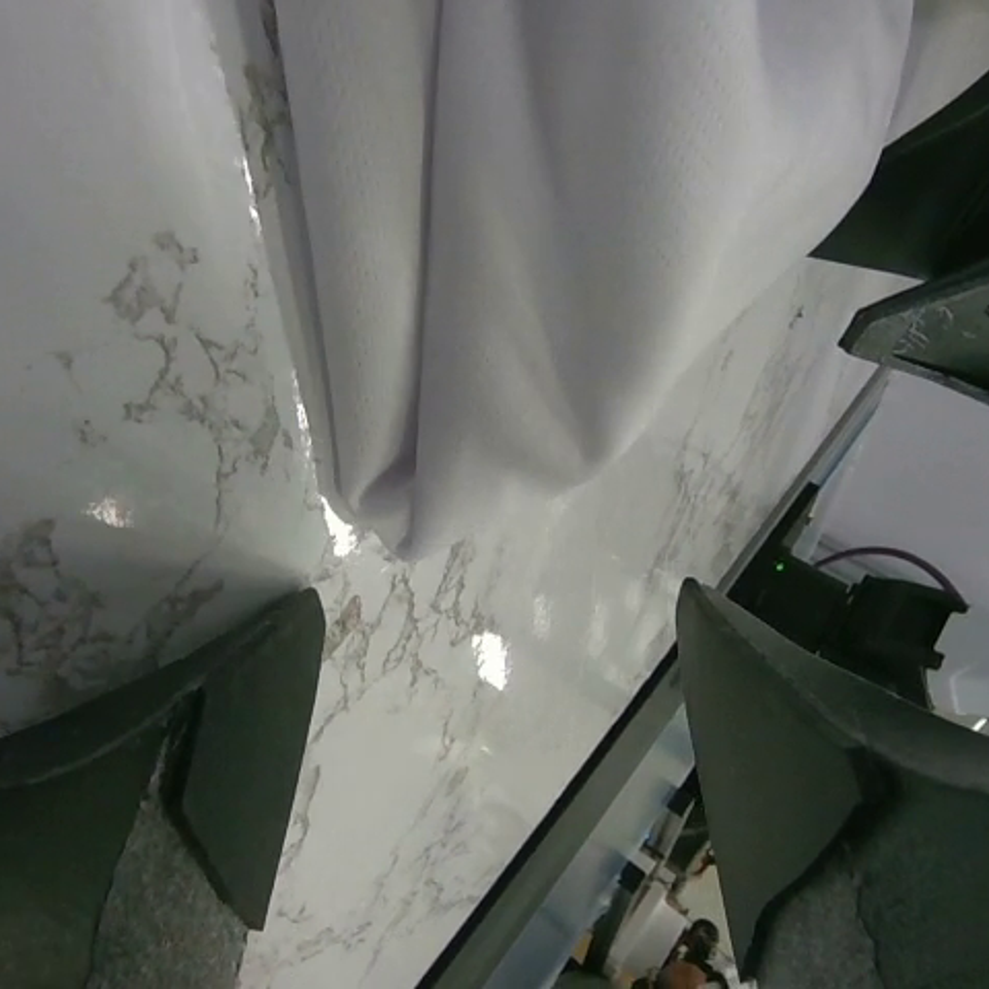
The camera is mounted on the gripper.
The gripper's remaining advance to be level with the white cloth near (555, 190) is 2.2 cm.
